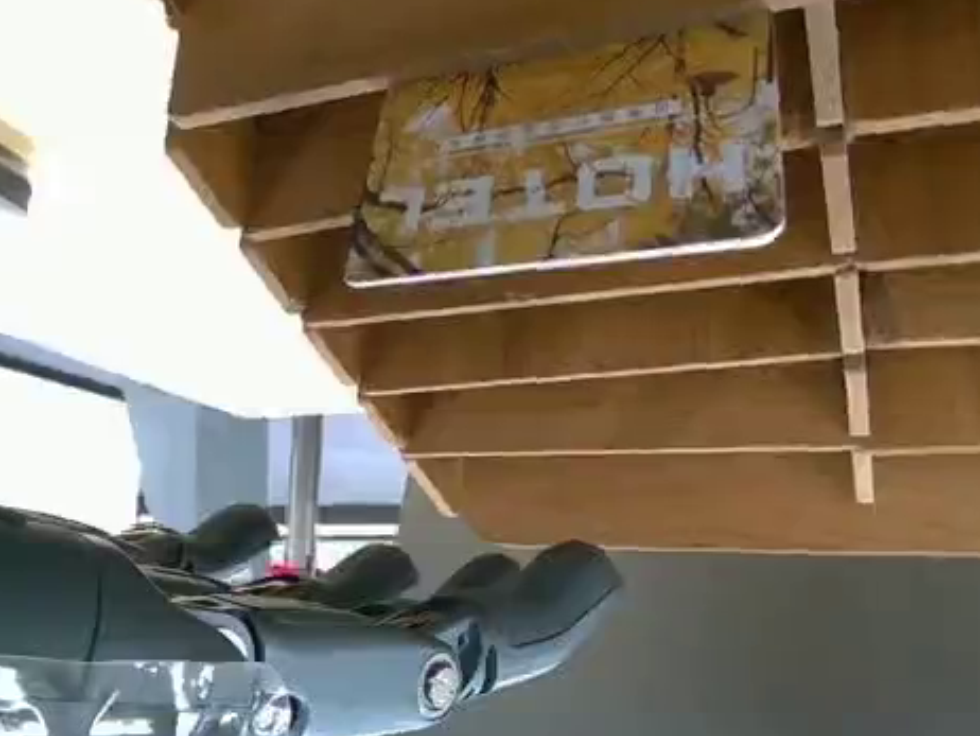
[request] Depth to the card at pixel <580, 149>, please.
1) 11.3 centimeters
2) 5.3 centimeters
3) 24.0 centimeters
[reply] 1) 11.3 centimeters
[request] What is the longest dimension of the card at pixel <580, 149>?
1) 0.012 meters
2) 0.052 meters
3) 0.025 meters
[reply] 2) 0.052 meters
